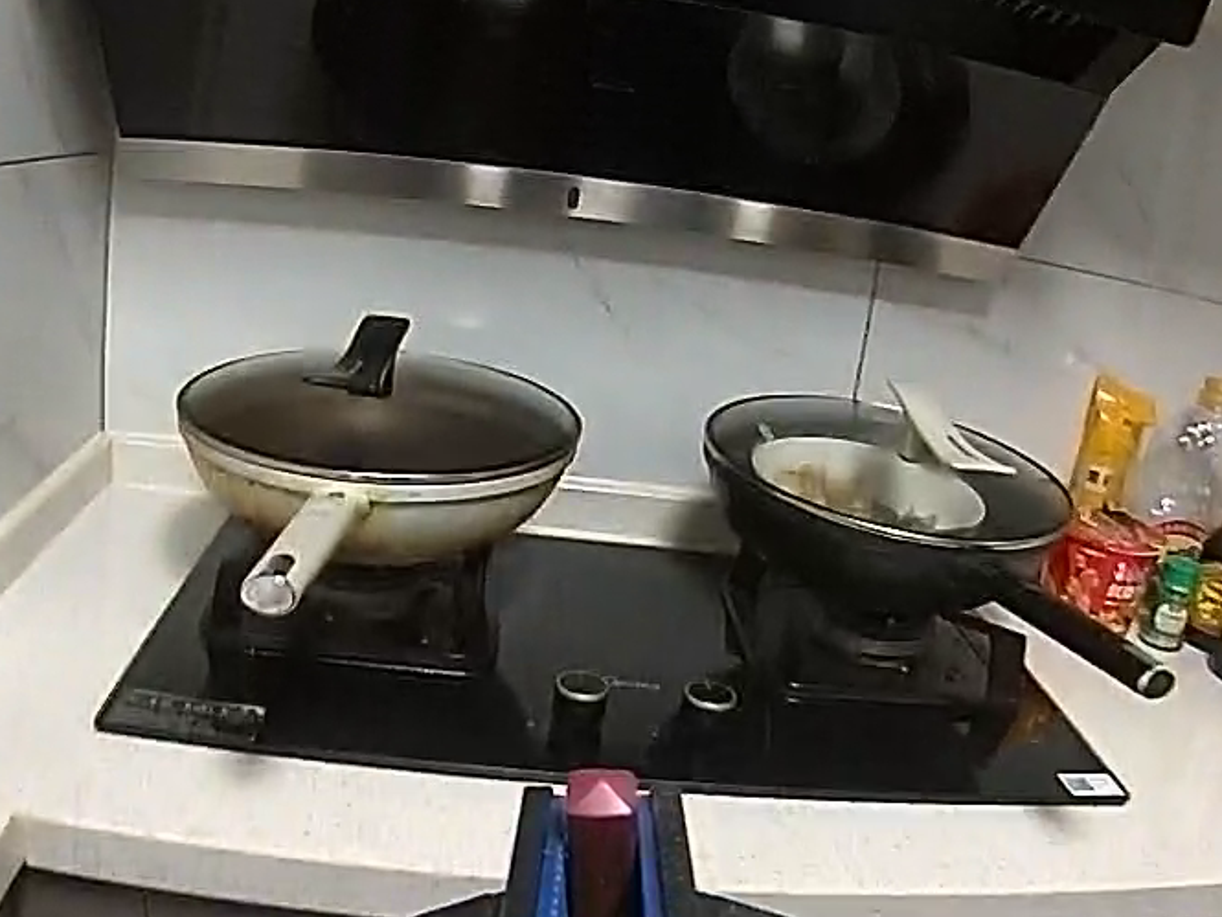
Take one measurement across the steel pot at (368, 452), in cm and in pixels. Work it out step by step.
True size ≈ 17.5 cm
Edges: (351, 339), (424, 562)
Size in the image = √((424 - 351)² + (562 - 339)²) = 235 px
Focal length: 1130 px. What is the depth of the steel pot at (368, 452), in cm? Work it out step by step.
Distance = focal length · true size / size in the image = 1130 · 17.5 / 235 = 84.1 cm
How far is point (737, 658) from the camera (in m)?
0.946
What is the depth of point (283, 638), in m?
0.842
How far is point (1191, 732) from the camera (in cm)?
91.9
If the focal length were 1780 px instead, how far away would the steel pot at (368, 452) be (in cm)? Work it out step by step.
Distance = focal length · true size / size in the image = 1780 · 17.5 / 235 = 132.6 cm
